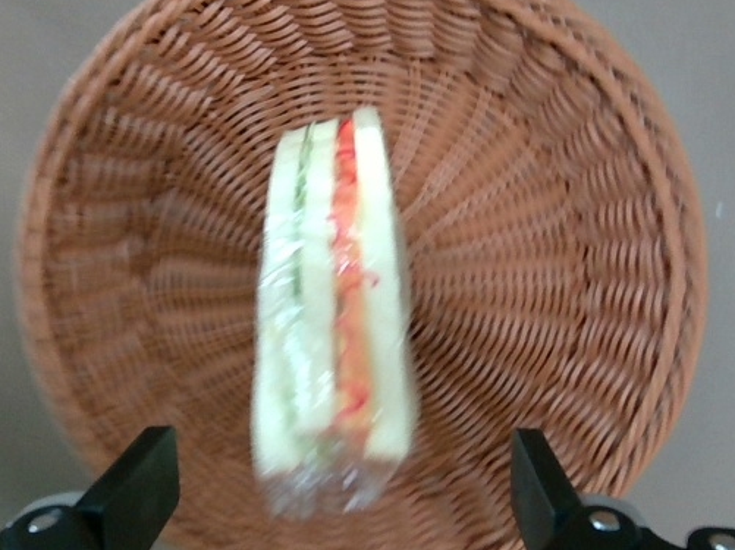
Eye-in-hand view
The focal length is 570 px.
How far from the camera would you say the basket at column 578, row 191 is?
That's 26.1 cm.

Camera distance of the sandwich at column 332, row 357?
18.6 cm or so.

More than 61 cm between the camera and pixel column 373, row 541? Return a boolean.
False

Where along the depth axis is pixel column 401, row 30, counting from the camera?
About 24.4 cm.

how far past pixel column 336, row 326 is pixel column 206, row 6, depth-wise
Roughly 3.5 cm.

Of pixel column 424, row 200 and pixel column 533, row 15, which is a longer way from the camera?
Probably pixel column 424, row 200.

How far is pixel column 398, row 534 from where the picture was taken?
Roughly 28.3 cm from the viewpoint.

What's the 3D distance the basket at column 578, row 191 to the sandwich at column 332, row 357?
Somewhere around 14.9 cm.

